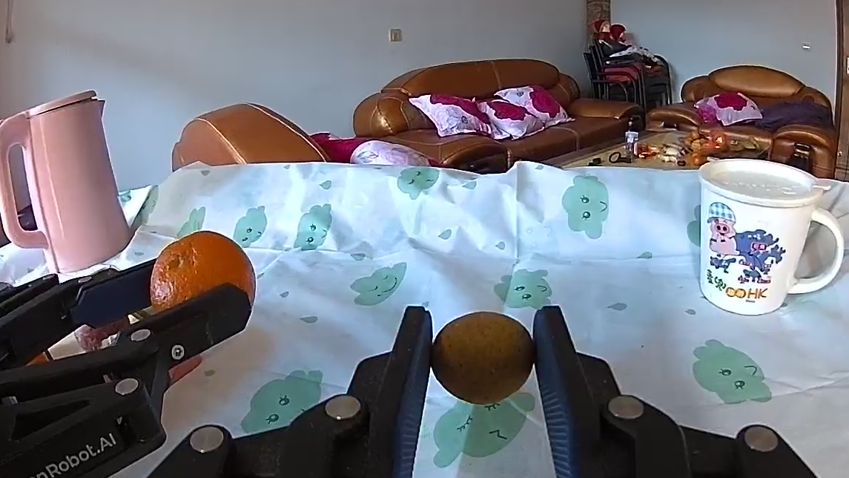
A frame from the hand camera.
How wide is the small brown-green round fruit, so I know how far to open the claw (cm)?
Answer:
Something like 2.6 centimeters.
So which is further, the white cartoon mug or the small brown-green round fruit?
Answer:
The white cartoon mug is further.
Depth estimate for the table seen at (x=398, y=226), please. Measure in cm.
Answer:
The depth is 45.6 centimeters.
